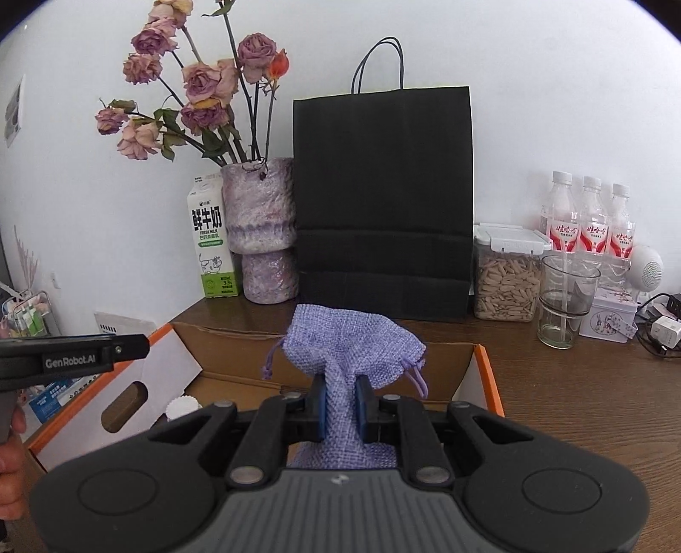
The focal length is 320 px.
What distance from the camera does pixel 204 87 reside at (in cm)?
30.1

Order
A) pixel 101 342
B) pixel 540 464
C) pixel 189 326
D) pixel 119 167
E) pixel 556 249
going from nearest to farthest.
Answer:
pixel 540 464
pixel 101 342
pixel 189 326
pixel 556 249
pixel 119 167

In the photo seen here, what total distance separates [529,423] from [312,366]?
0.769 ft

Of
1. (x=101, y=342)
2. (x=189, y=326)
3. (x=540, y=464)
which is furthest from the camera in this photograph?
(x=189, y=326)

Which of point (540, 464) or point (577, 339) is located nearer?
point (540, 464)

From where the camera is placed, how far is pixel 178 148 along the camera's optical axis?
1.872 ft

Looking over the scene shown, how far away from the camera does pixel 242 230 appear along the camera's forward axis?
1.528 ft

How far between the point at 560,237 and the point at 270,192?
44.2cm

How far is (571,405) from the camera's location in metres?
0.253

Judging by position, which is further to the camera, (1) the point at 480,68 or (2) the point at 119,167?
(2) the point at 119,167

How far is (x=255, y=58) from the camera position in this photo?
0.293 metres

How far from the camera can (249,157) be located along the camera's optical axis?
43.2cm

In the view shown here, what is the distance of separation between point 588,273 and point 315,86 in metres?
0.517

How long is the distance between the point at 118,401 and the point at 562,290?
501mm

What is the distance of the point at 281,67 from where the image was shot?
27.0 centimetres

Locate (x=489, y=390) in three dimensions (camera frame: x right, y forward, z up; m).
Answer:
(0.104, 0.199, -0.058)

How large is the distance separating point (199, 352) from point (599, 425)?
437 millimetres

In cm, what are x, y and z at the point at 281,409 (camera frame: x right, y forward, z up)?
(-1.7, 8.7, -2.9)

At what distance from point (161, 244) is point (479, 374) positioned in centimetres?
76.1

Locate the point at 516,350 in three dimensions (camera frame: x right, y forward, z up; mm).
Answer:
(220, 354, -55)

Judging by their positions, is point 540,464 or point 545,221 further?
point 545,221

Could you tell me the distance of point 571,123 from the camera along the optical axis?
34.3 centimetres

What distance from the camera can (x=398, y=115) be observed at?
35.3 centimetres
